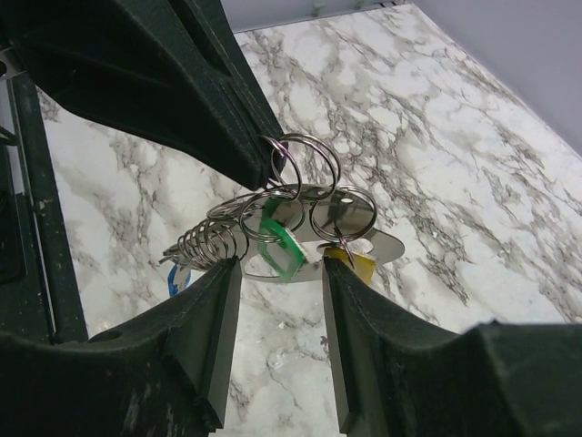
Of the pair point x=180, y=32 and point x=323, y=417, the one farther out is point x=323, y=417.
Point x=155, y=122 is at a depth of 5 in.
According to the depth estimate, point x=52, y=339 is 13 in from the camera.
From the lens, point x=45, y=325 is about 14 in away.
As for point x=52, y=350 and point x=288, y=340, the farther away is point x=288, y=340.
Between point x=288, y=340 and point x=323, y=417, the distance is 3 in.
